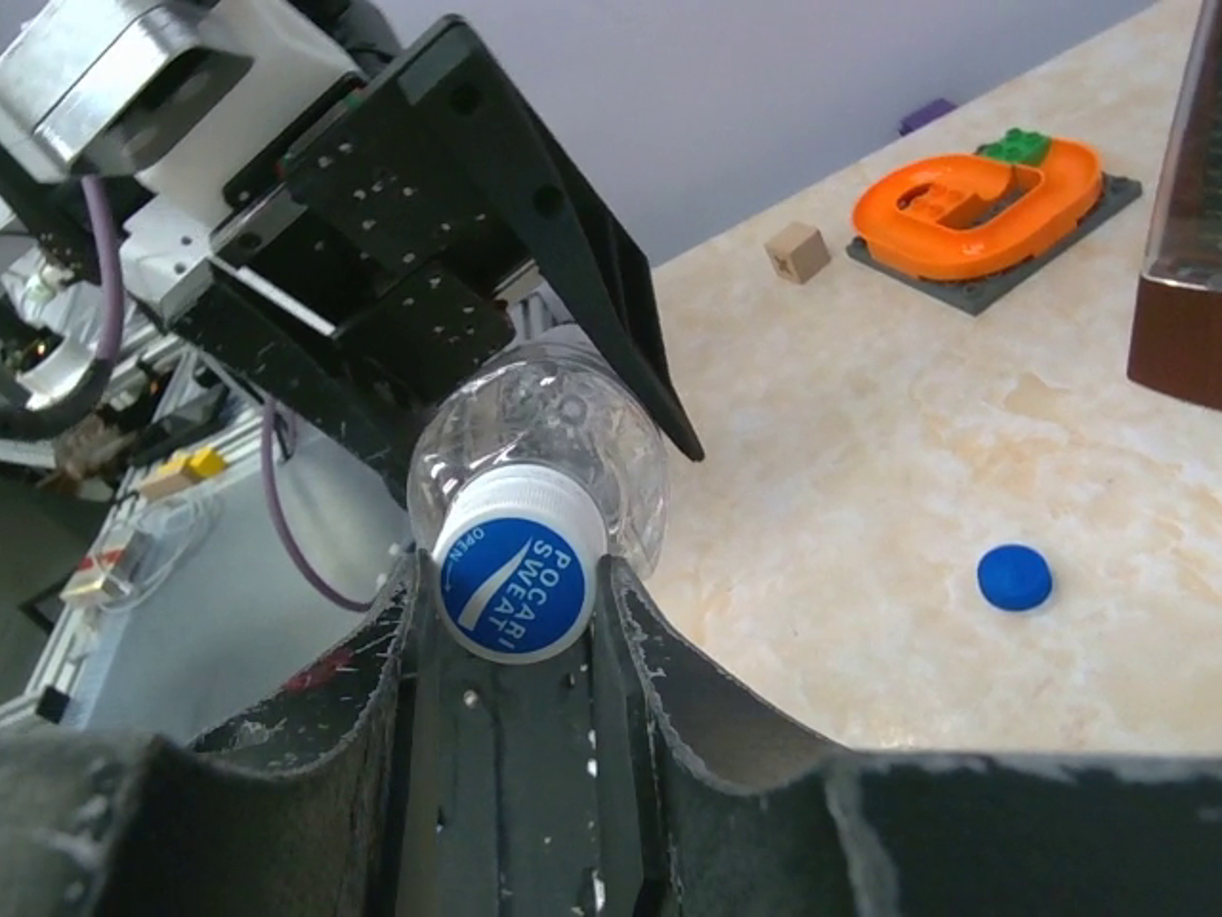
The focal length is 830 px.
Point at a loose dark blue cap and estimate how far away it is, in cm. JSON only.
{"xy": [1016, 579], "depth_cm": 37.3}
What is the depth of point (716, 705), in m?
0.085
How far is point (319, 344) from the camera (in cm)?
23.8
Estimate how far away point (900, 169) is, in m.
0.601
